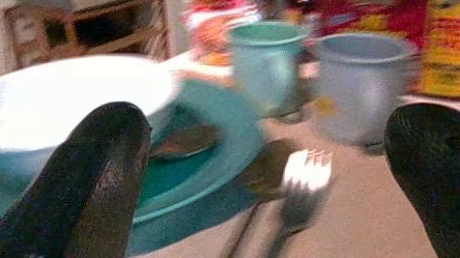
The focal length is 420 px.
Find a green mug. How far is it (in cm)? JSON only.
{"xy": [267, 62], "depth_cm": 39.1}
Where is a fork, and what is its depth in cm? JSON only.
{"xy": [294, 185], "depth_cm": 29.4}
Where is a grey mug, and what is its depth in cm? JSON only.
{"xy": [355, 86], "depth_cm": 34.7}
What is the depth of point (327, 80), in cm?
36.6
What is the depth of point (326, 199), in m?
0.29
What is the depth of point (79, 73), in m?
0.37
